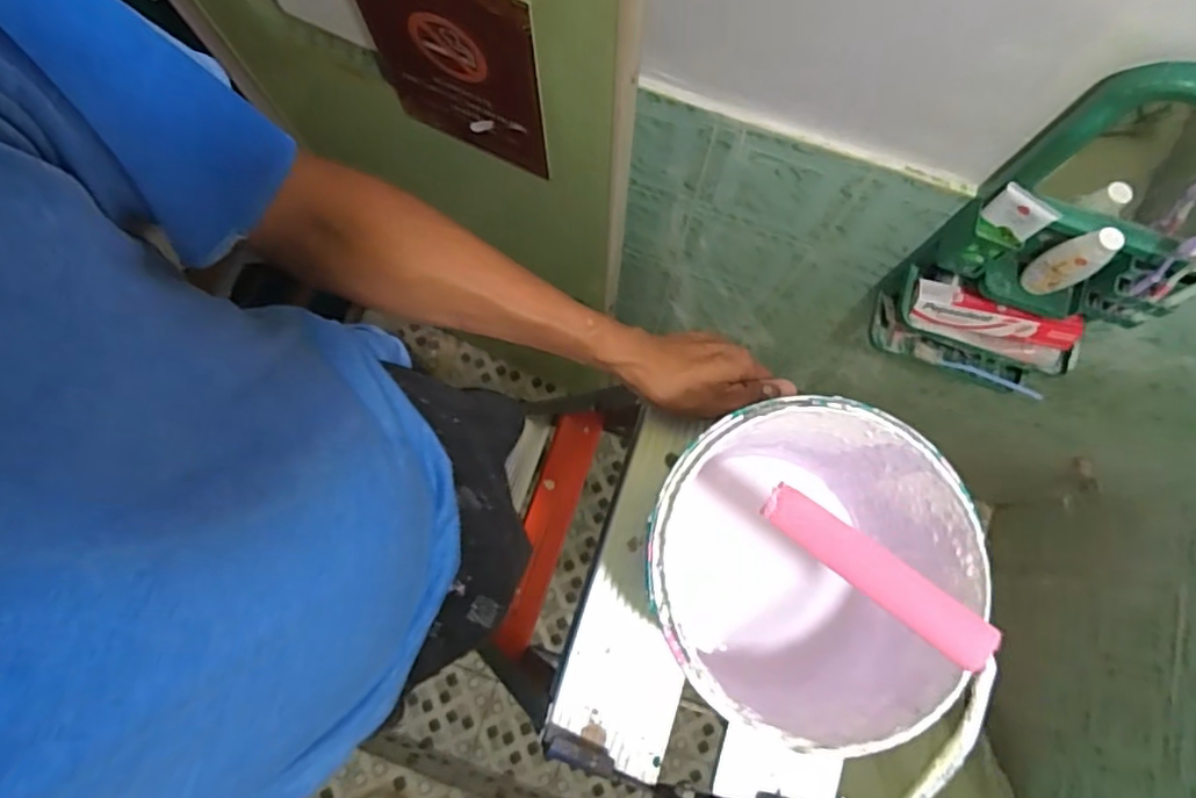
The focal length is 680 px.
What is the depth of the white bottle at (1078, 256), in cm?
78.3
